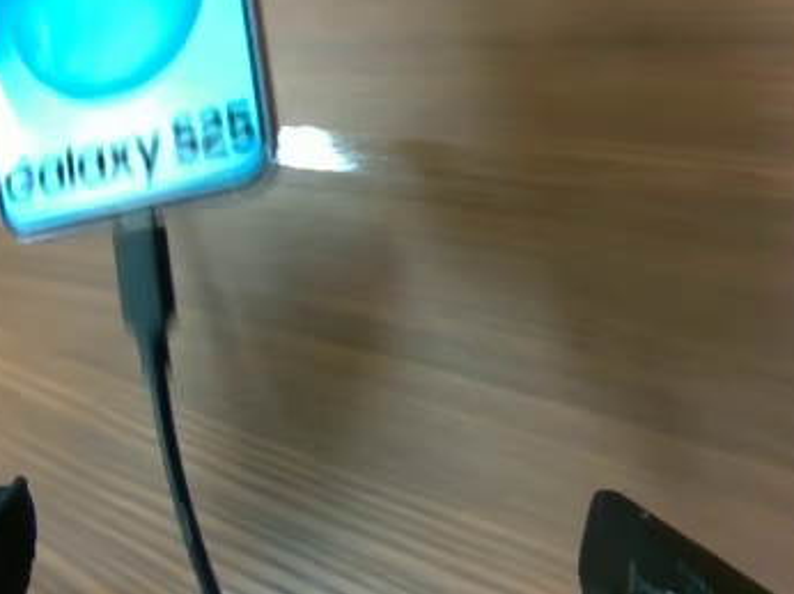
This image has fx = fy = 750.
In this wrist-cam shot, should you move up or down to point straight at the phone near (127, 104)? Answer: Up, in the camera frame.
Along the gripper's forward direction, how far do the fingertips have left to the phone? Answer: The phone: 89 mm.
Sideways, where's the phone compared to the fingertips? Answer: 40 mm to the left, more or less.
